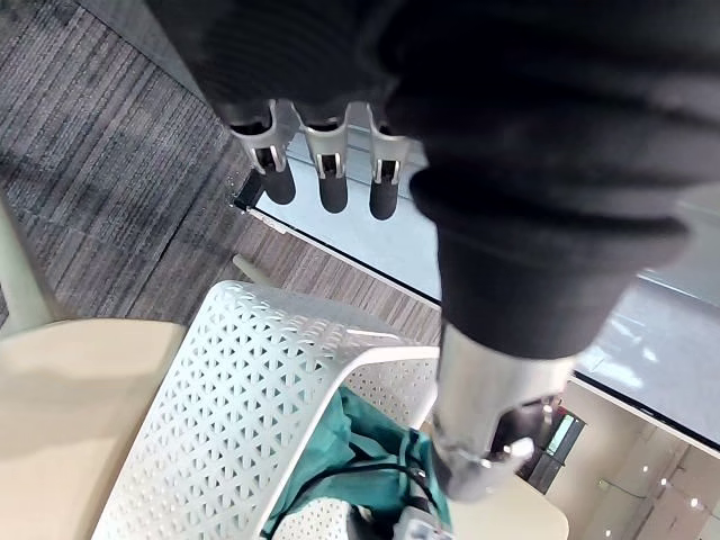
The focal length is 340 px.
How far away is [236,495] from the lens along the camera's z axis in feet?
0.645

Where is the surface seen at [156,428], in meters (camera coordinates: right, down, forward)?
(-0.150, 0.105, 0.239)

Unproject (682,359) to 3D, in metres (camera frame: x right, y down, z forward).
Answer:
(0.307, 0.079, 0.332)

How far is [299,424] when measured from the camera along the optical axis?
188 millimetres

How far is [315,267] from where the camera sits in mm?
925

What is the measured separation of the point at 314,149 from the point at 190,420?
196 millimetres

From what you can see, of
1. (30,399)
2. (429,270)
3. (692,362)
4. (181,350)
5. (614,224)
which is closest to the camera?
(614,224)

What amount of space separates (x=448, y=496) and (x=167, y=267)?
653 mm

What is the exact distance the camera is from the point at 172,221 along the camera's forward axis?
1.952 feet

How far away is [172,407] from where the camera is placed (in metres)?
0.237

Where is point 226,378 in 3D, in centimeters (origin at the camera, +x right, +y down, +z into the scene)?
(-9.4, 6.5, 22.2)

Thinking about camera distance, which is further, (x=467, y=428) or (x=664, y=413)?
(x=664, y=413)

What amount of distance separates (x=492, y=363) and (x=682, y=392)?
1.278ft

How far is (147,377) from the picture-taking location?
0.769 ft

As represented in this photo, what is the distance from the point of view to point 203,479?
211 mm

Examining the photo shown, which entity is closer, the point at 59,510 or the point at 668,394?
the point at 59,510

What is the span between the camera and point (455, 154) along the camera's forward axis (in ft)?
0.155

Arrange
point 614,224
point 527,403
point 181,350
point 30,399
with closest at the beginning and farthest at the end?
1. point 614,224
2. point 527,403
3. point 30,399
4. point 181,350

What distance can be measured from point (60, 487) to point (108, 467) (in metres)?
0.028

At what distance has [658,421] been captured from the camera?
1.091 feet

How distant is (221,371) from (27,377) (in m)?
0.096

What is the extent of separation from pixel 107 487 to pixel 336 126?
30.0 cm

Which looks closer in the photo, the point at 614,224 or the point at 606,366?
the point at 614,224
